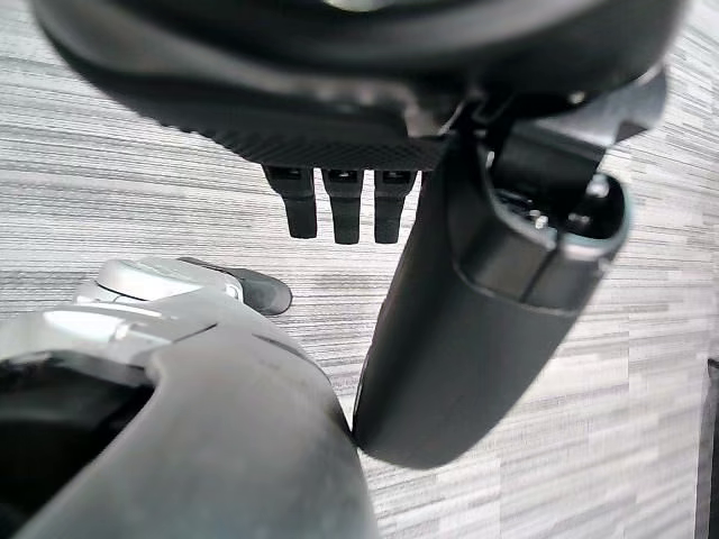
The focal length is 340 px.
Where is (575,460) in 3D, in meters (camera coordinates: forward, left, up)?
(0.838, -0.491, -0.438)

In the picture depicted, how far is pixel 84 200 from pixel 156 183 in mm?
93

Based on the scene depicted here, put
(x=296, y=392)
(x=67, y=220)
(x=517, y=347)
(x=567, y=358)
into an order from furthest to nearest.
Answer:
(x=567, y=358), (x=67, y=220), (x=296, y=392), (x=517, y=347)

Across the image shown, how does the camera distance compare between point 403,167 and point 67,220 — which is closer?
point 403,167

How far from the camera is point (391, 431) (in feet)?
0.287

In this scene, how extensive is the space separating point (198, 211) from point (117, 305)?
17.18 inches

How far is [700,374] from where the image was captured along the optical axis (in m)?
1.026

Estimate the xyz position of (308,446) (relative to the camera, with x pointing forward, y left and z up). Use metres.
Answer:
(0.089, 0.018, -0.043)

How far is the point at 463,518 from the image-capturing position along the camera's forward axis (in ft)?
2.373

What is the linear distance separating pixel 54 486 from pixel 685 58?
1388 millimetres

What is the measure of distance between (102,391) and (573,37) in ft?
0.405

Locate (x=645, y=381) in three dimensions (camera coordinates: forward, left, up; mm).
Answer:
(919, -727, -266)

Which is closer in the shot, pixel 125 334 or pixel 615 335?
pixel 125 334

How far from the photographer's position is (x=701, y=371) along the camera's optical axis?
1.028 meters

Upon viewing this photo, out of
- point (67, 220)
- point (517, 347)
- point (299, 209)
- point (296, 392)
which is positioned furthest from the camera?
point (67, 220)

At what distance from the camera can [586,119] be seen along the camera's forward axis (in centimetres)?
4.7

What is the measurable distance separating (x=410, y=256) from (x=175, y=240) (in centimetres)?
54.0

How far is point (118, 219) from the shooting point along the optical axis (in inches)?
19.12

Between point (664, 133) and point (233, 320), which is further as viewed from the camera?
point (664, 133)

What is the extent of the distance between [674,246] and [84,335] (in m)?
1.234

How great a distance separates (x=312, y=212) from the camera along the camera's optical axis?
0.140 m

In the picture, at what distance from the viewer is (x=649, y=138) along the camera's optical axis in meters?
0.859

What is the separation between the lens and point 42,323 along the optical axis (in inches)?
4.27
